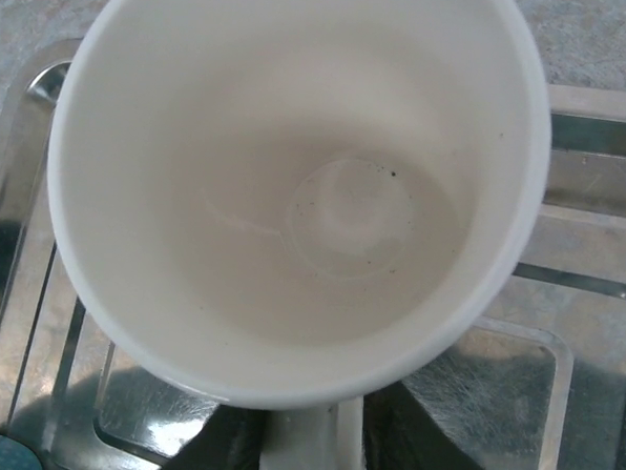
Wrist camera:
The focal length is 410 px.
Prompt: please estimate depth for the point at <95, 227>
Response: 7.4 cm

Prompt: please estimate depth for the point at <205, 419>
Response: 16.7 cm

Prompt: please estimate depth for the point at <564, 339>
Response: 14.2 cm

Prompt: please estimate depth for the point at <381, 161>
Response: 14.1 cm

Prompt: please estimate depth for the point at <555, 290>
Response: 14.4 cm

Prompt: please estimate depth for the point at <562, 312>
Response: 14.3 cm

